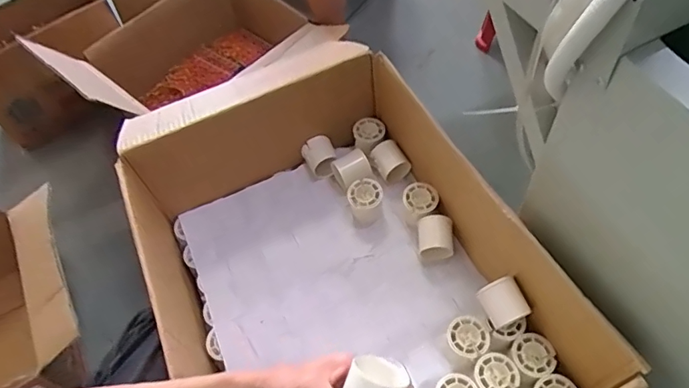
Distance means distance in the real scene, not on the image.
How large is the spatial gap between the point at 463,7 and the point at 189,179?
107.1cm

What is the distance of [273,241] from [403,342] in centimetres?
26.1

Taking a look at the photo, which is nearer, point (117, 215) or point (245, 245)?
point (245, 245)

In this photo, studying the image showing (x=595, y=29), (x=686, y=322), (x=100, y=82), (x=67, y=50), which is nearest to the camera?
(x=595, y=29)

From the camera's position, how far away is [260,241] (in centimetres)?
80.5

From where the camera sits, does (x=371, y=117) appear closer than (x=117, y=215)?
Yes

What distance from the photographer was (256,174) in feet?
2.878

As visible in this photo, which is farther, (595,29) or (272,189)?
(272,189)

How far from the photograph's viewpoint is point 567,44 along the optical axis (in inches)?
16.68

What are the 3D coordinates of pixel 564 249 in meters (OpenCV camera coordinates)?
(0.361, 0.092, 0.796)

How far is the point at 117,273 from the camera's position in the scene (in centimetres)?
127.2

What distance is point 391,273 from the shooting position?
0.744m

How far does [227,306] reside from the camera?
749 mm

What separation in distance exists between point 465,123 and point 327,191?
2.119 feet

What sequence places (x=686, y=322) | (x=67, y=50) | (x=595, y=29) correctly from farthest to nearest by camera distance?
(x=67, y=50) → (x=686, y=322) → (x=595, y=29)

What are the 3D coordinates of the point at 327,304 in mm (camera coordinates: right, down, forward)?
(-25, 163, 726)

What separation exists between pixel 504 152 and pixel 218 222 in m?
0.829

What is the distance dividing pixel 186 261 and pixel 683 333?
0.776m

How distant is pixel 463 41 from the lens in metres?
1.322

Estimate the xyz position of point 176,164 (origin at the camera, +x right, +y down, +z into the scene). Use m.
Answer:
(-0.262, -0.045, 0.785)

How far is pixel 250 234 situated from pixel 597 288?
0.576 m

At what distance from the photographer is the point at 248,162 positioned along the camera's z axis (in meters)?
0.849

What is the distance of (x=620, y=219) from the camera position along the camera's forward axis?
29.19 inches
